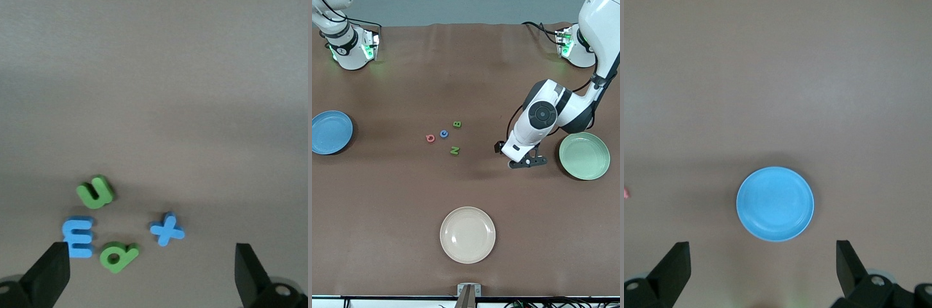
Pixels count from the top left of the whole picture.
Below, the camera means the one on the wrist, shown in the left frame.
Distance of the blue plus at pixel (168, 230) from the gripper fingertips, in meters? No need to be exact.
0.07
